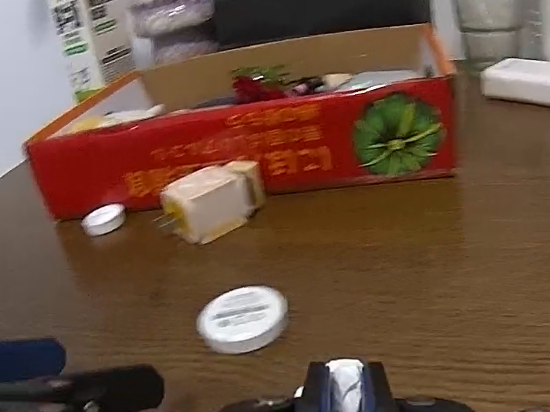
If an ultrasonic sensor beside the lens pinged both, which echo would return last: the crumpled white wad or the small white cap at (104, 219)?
the small white cap
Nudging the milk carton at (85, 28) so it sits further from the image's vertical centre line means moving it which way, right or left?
left
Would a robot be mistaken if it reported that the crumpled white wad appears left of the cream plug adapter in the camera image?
yes
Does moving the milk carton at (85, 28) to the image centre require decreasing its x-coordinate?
no
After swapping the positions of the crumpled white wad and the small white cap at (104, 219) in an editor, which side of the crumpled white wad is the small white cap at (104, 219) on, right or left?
right
